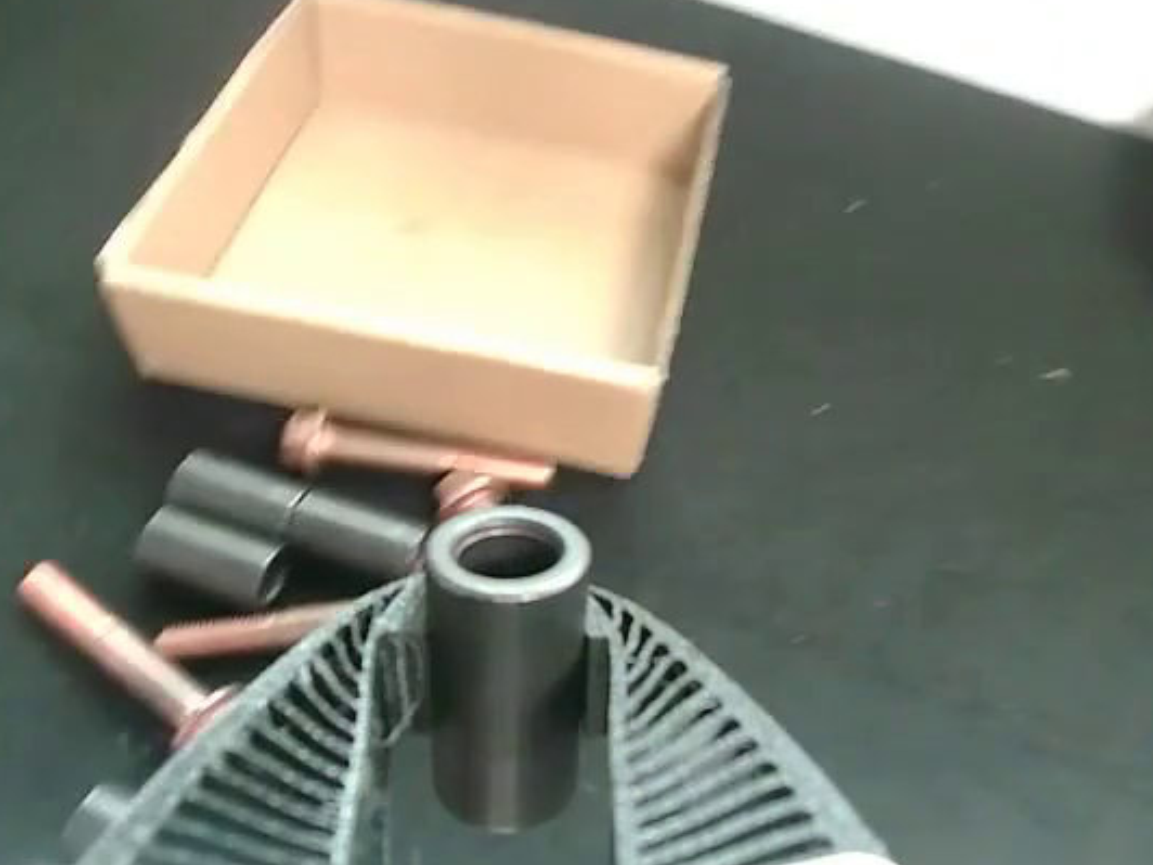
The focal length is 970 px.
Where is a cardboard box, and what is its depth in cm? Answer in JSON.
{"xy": [395, 380], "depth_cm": 26.9}
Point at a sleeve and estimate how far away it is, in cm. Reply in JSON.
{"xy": [503, 662], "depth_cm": 11.8}
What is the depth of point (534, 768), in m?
0.128
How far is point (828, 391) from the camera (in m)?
0.320
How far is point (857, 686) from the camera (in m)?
0.258
